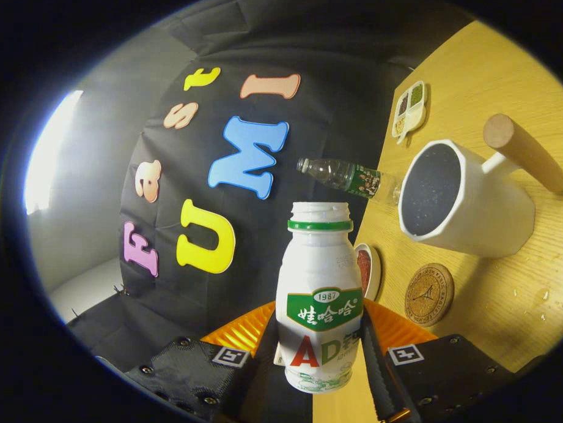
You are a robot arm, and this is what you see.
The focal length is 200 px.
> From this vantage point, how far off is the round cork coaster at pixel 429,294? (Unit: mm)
159 millimetres.
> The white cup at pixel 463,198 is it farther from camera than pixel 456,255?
No.
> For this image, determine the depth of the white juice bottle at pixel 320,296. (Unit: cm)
9.1 centimetres.
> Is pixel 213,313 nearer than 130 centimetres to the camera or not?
Yes.
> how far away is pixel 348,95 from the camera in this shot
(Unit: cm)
65.2 centimetres.
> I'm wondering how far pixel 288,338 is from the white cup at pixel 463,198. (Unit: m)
0.131 metres.
